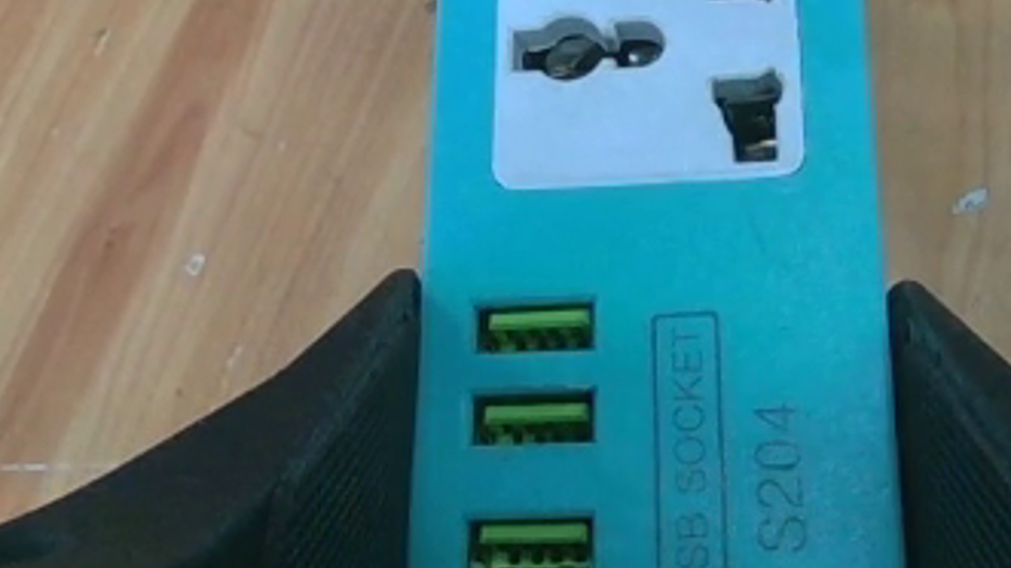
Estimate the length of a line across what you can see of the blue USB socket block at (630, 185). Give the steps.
Actual size ~ 4.7 cm
Edge pixels: (432, 175), (874, 198)
Size in the image = sqrt((874 - 432)**2 + (198 - 175)**2) = 443 px
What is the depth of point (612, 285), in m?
0.136
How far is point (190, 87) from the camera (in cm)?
20.5
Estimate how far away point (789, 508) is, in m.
0.126
